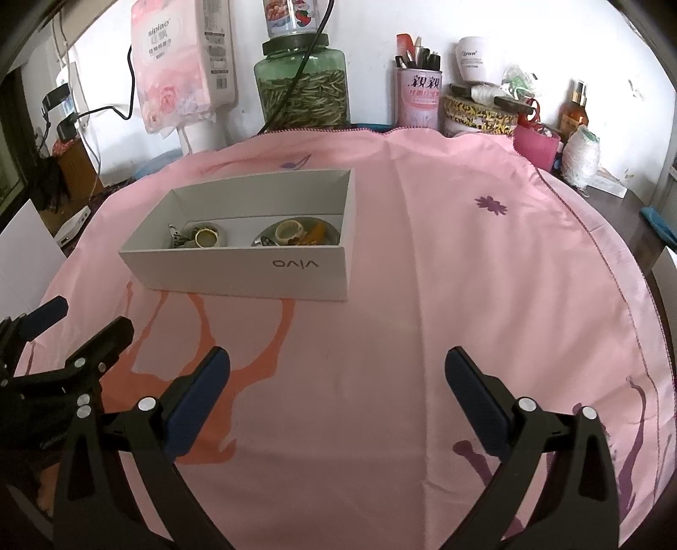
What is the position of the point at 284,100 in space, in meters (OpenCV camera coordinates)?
(-0.063, -0.214, 0.259)

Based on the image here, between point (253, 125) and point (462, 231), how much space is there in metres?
0.370

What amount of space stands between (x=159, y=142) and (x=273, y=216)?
0.401 meters

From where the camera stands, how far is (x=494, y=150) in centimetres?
25.3

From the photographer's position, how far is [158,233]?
202mm

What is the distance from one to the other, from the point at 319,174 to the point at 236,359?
0.150 metres

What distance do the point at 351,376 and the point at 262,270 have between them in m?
0.080

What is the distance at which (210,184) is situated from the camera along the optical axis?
0.695 ft

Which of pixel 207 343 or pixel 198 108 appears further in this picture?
pixel 198 108

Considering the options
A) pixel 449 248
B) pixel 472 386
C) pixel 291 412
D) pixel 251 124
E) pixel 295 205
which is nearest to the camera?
pixel 472 386

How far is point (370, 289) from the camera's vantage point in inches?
6.70

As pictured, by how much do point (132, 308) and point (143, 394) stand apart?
8.7 cm

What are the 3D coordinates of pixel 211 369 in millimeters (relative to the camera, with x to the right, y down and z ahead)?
(-49, 36, 88)

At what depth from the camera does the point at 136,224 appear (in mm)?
268

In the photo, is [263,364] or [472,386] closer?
[472,386]

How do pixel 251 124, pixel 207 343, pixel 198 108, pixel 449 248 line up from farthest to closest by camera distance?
pixel 251 124 > pixel 198 108 > pixel 449 248 > pixel 207 343

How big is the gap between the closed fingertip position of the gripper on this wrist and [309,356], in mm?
23

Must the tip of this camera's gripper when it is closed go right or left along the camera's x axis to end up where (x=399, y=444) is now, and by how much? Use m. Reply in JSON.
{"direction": "right", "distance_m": 0.030}

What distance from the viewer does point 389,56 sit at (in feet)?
0.878

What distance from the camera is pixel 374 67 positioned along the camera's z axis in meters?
0.284

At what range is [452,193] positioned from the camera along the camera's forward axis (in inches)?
9.31

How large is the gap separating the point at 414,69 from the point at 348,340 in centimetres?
32.0

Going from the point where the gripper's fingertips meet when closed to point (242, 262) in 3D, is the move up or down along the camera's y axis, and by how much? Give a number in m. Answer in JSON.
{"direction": "up", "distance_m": 0.045}

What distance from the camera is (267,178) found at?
0.205 metres

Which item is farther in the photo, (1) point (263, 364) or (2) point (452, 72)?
(2) point (452, 72)

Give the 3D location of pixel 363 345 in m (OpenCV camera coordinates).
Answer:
(0.016, 0.040, 0.144)

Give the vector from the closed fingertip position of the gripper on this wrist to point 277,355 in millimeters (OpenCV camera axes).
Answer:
(-36, 10, 16)
